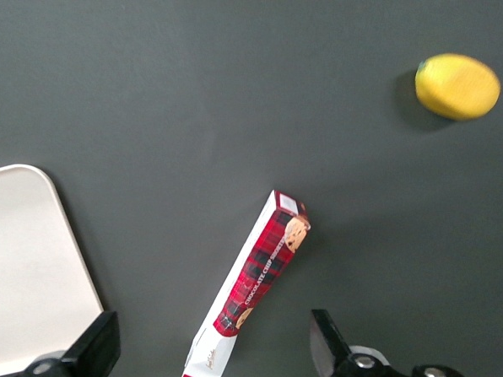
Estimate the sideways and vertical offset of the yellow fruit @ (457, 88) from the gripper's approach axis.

Aligning the claw with the yellow fruit @ (457, 88) in the end effector's frame takes 23.4 cm right and 14.2 cm up.

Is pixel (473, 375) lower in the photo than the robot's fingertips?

Yes.

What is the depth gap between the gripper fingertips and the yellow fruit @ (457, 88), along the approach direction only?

The gripper's remaining advance to be level with the yellow fruit @ (457, 88) is 18.5 cm.

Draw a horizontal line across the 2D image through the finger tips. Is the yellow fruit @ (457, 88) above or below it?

The yellow fruit @ (457, 88) appears above the finger tips in the 2D image.

